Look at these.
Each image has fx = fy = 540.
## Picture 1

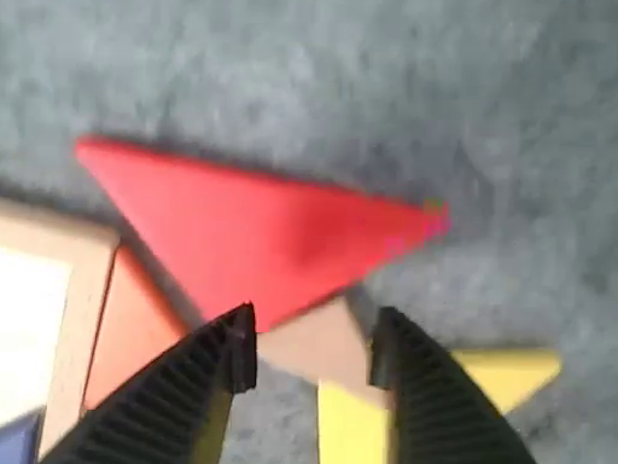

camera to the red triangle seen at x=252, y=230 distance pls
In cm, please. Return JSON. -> {"value_cm": 14.1}
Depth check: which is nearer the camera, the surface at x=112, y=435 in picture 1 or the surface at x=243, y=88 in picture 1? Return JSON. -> {"value": "surface at x=112, y=435 in picture 1"}
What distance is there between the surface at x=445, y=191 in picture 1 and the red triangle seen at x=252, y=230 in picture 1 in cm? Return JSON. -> {"value_cm": 5.2}
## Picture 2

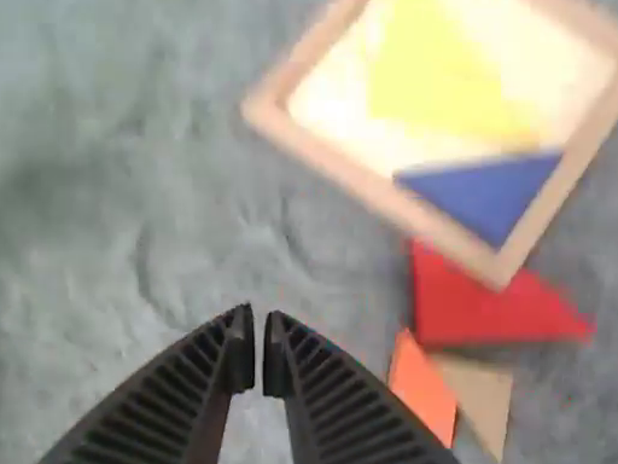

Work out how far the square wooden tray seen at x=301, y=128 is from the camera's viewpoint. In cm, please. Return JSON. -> {"value_cm": 22.5}
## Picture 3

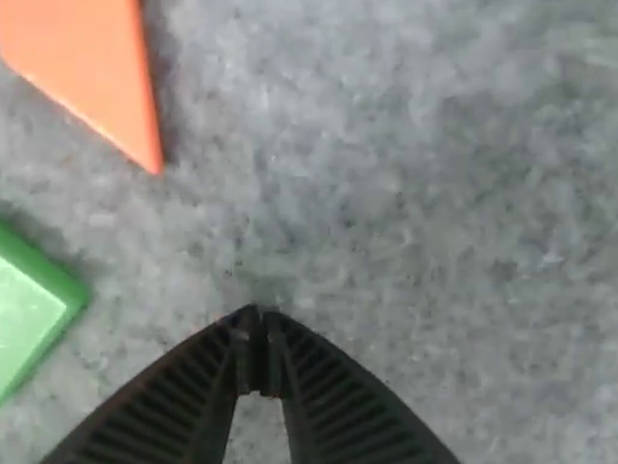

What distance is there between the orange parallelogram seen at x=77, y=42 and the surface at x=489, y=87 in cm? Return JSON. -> {"value_cm": 8.2}
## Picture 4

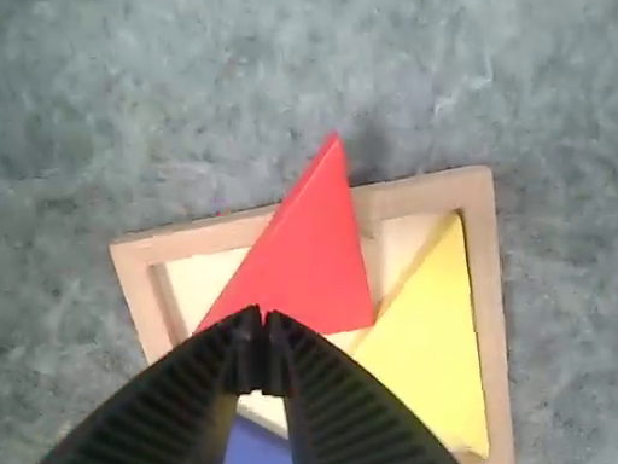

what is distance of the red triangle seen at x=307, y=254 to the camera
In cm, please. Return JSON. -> {"value_cm": 16.4}
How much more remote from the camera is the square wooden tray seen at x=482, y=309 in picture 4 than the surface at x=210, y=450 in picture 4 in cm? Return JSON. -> {"value_cm": 8.8}
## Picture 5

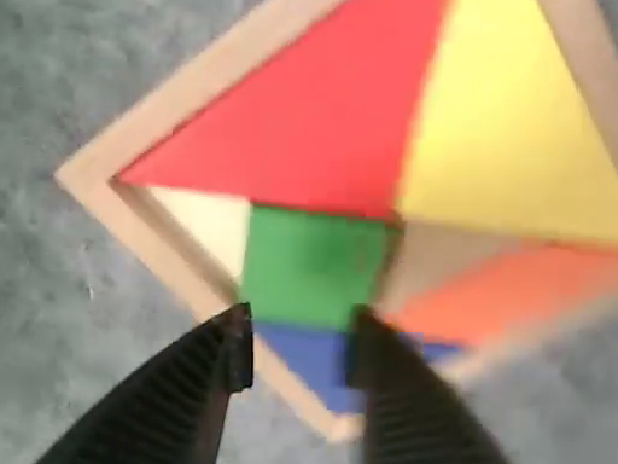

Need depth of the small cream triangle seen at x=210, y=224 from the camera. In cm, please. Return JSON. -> {"value_cm": 15.1}
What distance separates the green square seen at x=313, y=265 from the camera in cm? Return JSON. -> {"value_cm": 14.9}
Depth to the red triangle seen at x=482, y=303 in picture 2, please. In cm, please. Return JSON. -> {"value_cm": 21.1}
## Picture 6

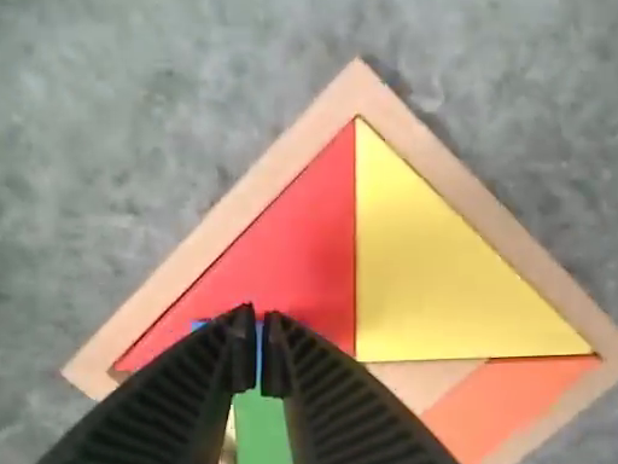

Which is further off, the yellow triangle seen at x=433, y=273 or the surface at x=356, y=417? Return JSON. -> {"value": "yellow triangle seen at x=433, y=273"}
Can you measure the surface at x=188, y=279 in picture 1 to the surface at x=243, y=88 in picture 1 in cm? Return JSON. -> {"value_cm": 5.2}
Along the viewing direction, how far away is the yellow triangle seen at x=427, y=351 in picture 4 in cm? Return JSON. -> {"value_cm": 19.1}
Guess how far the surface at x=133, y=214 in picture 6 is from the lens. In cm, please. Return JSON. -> {"value_cm": 15.2}
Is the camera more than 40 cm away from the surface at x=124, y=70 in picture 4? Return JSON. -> {"value": false}
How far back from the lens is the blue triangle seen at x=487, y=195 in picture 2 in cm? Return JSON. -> {"value_cm": 22.5}
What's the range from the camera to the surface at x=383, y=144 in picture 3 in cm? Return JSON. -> {"value_cm": 11.7}
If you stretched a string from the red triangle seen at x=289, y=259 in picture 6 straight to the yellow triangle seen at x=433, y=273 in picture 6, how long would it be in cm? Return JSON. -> {"value_cm": 4.0}
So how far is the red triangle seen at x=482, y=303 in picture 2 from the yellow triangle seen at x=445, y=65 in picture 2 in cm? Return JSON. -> {"value_cm": 10.1}
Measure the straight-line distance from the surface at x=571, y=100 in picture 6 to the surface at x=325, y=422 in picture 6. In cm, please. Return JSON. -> {"value_cm": 11.0}
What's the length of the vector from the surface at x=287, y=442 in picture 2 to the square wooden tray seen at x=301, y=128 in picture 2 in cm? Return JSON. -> {"value_cm": 12.5}
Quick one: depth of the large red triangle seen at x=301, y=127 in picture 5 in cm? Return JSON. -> {"value_cm": 13.3}
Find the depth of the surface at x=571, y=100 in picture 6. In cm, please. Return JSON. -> {"value_cm": 14.8}
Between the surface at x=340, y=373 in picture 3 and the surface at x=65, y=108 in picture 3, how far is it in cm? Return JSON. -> {"value_cm": 7.3}
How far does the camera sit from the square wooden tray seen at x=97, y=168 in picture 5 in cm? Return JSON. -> {"value_cm": 13.8}
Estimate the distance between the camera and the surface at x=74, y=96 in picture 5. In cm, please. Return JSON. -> {"value_cm": 13.6}
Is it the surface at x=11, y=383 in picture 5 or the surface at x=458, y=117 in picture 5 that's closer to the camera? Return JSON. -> {"value": "surface at x=458, y=117 in picture 5"}
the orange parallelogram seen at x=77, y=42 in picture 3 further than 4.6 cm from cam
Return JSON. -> {"value": true}
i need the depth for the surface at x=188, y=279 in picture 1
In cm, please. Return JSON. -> {"value_cm": 14.6}
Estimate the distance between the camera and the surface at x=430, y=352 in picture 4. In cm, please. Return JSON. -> {"value_cm": 19.1}
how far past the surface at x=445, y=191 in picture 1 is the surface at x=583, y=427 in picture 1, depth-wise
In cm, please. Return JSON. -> {"value_cm": 2.3}
